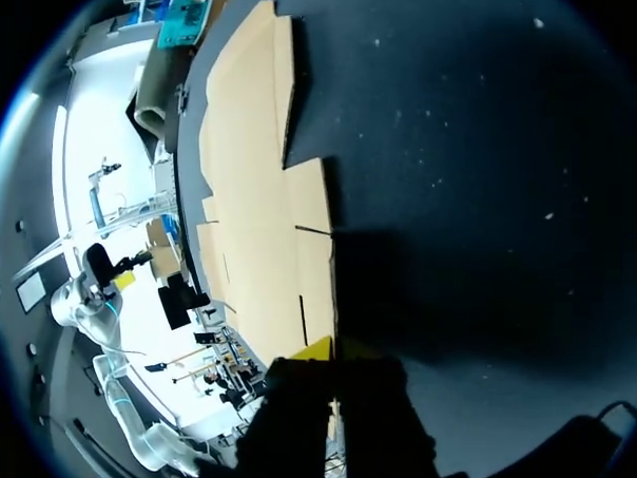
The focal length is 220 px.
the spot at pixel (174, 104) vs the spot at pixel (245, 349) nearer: the spot at pixel (245, 349)
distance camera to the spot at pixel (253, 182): 16.2 centimetres
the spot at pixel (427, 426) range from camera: 8.6 centimetres
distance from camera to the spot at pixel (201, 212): 37.2 centimetres
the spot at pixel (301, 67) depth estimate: 10.1 centimetres
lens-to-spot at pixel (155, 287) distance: 236.4 centimetres
